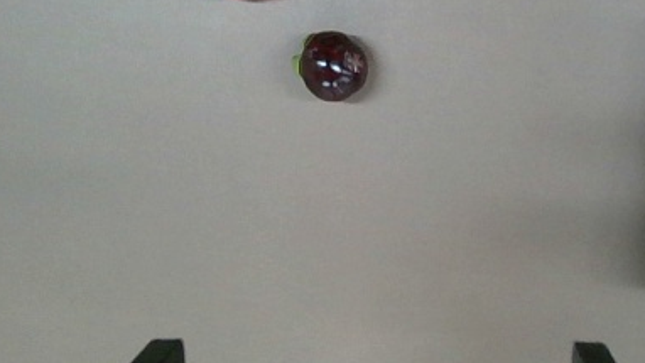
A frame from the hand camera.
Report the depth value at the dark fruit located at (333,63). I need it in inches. 21.9
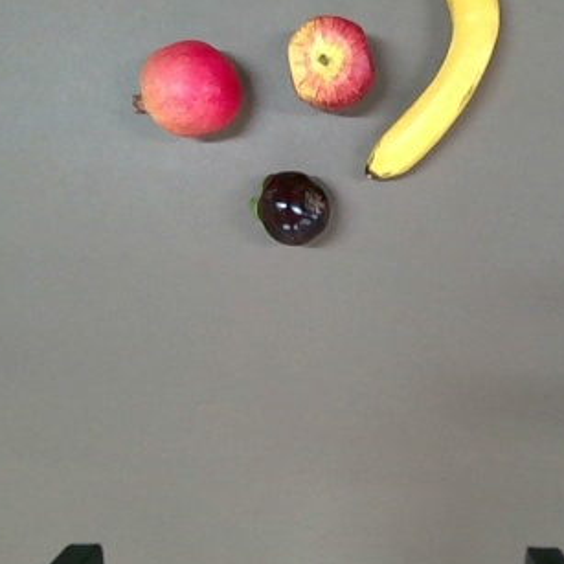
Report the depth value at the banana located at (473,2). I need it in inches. 21.8
